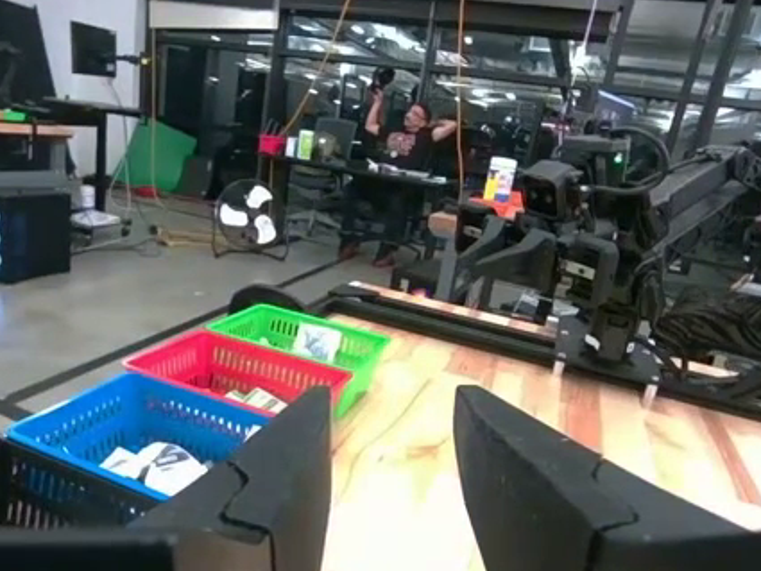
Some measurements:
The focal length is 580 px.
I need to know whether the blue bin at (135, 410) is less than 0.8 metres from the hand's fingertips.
yep
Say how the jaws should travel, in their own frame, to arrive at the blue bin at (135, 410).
left 0.166 metres; down 0.158 metres; forward 0.283 metres
